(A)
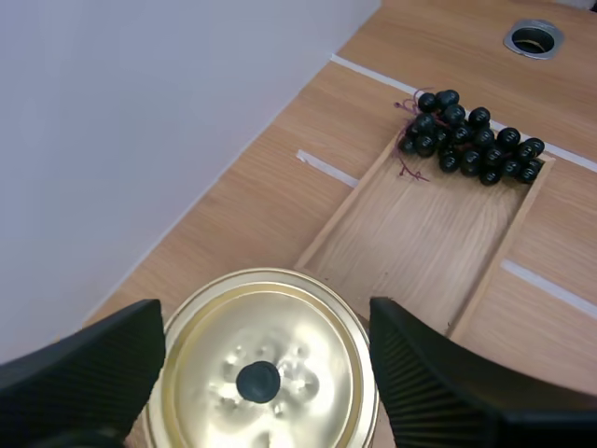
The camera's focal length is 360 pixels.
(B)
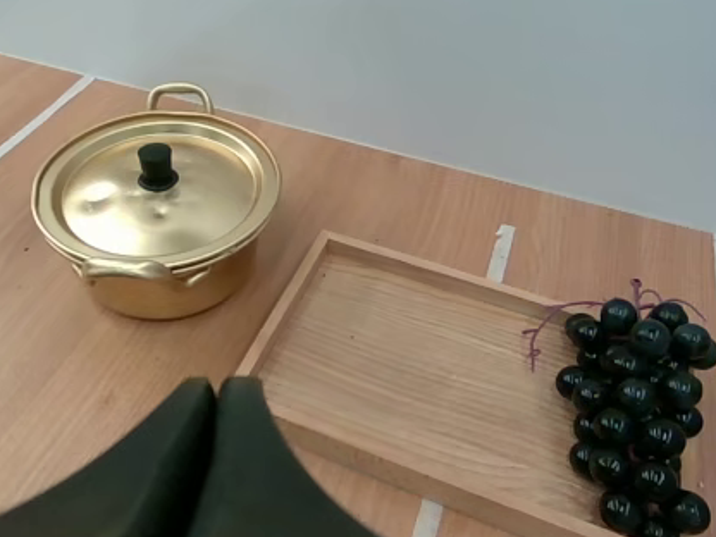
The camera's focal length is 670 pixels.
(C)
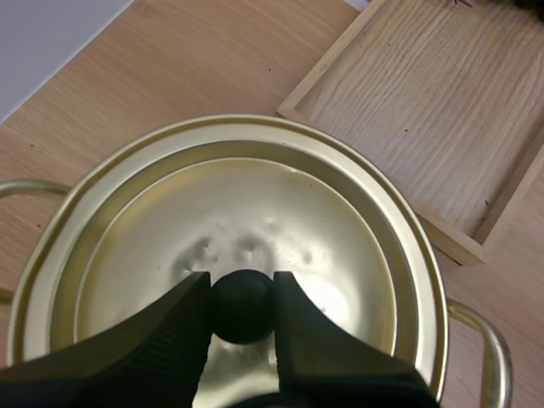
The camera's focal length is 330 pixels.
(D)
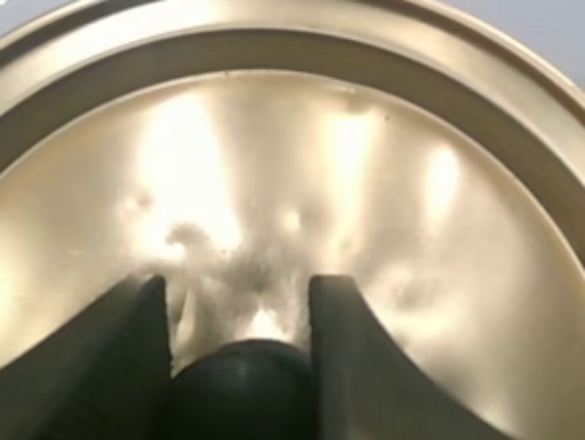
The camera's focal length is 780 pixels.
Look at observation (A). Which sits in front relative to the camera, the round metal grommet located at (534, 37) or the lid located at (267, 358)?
The lid
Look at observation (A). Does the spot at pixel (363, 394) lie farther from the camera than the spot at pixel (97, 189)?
Nope
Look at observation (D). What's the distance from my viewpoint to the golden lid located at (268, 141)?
0.147 m
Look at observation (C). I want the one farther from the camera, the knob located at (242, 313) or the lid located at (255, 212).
The lid
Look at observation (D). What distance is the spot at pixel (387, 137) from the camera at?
0.147 m
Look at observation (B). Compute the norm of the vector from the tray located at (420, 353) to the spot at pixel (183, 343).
0.159 m
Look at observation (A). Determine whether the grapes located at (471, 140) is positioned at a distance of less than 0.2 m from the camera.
Nope
